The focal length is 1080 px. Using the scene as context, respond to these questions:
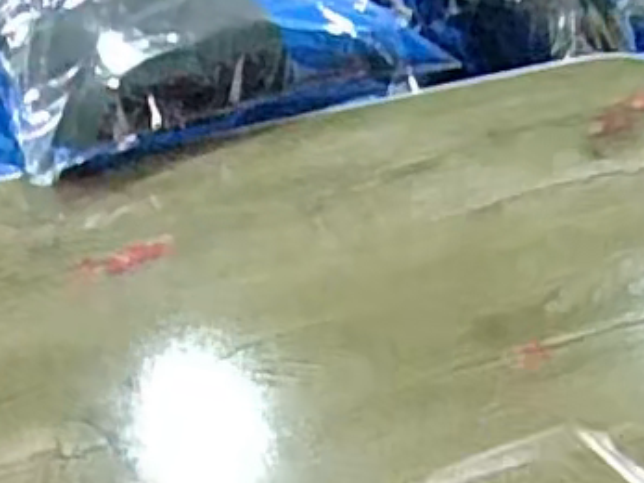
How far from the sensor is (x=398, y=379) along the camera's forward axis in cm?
59.3

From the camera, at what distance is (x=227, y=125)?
29.76 inches

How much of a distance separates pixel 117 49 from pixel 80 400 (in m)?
0.290

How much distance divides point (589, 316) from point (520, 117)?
0.191m

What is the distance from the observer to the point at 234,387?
23.05 inches

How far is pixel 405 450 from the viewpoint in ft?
1.837

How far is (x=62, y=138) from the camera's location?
2.334 ft

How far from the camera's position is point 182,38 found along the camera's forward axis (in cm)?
77.4

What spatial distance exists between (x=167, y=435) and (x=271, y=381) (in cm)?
6.5

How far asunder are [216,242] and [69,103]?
142 millimetres

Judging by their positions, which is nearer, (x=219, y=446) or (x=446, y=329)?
(x=219, y=446)

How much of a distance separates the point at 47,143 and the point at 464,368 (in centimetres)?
31.9

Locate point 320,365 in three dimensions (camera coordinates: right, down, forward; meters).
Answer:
(-0.001, 0.069, 0.598)

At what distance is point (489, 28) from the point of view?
0.896 metres

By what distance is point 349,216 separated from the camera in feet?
2.275

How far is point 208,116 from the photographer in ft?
2.458

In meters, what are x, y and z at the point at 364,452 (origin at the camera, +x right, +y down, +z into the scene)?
(0.022, 0.109, 0.556)

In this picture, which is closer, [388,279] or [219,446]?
[219,446]

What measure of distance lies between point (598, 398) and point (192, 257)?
0.256 metres

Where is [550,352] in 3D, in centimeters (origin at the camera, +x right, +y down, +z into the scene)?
(12.6, 6.2, 60.6)
